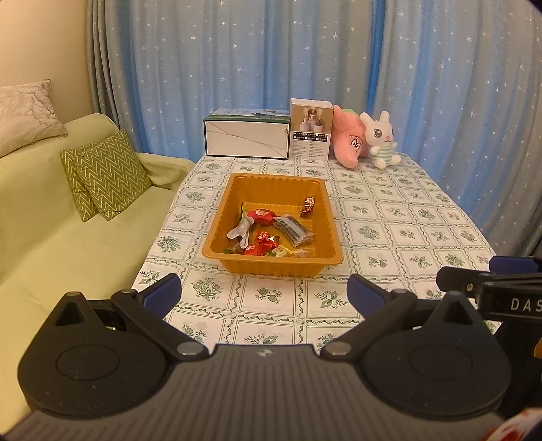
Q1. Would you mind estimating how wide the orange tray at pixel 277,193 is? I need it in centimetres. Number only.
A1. 21.2

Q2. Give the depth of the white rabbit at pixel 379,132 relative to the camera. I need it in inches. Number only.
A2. 28.5

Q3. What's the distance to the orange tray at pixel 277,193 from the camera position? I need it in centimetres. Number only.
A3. 58.2

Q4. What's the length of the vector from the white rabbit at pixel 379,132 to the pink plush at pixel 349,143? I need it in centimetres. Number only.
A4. 10.8

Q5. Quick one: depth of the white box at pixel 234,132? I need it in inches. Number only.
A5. 30.1

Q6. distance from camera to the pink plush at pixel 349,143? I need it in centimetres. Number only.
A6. 76.8

